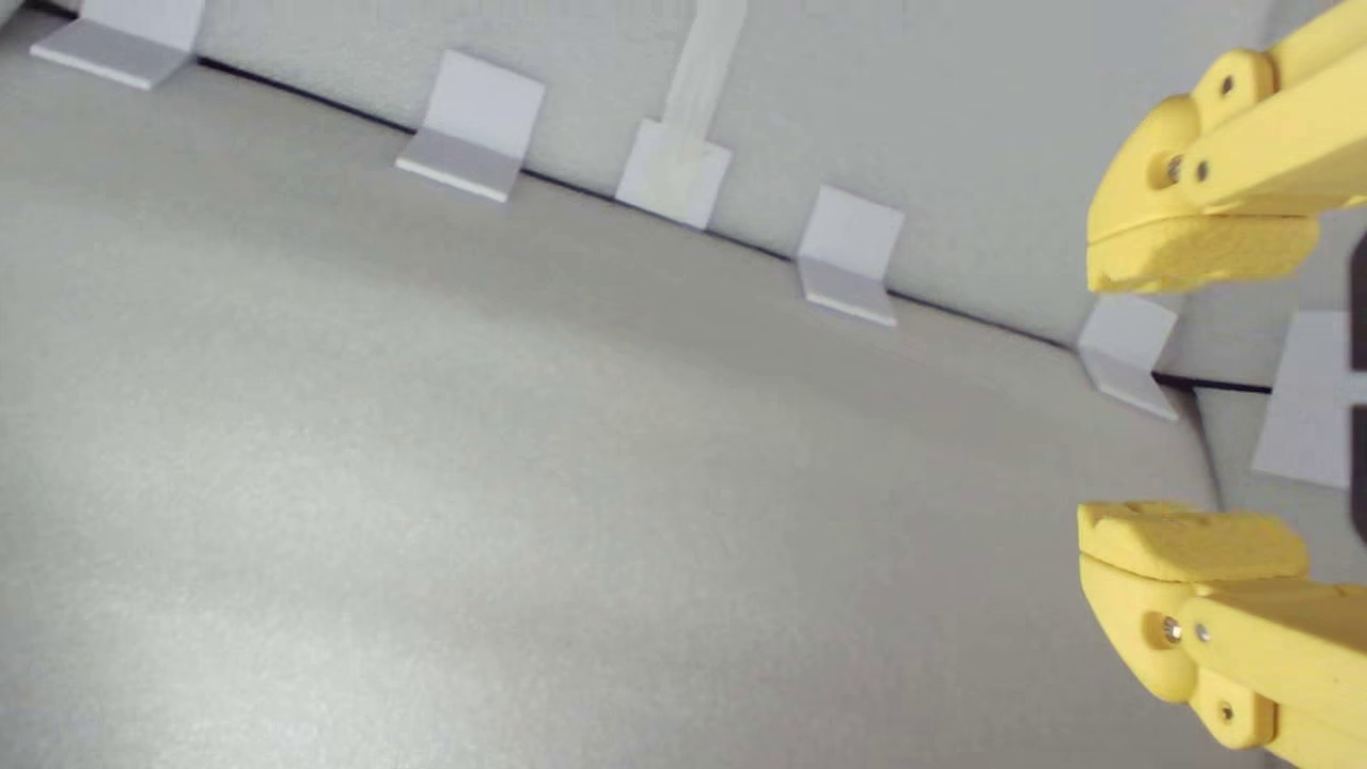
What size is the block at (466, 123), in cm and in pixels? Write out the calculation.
Actual span ~ 7.5 cm
Edge pixels: (427, 109), (528, 146)
Span in pixels = sqrt((528 - 427)**2 + (146 - 109)**2) = 108 px
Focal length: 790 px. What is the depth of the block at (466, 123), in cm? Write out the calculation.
Distance from the camera = focal length * actual span / span in pixels = 790 * 7.5 / 108 = 54.9 cm
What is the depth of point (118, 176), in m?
0.458
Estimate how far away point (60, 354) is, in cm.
39.8
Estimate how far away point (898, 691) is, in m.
0.436
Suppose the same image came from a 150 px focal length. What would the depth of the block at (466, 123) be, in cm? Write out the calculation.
Distance from the camera = focal length * actual span / span in pixels = 150 * 7.5 / 108 = 10.4 cm
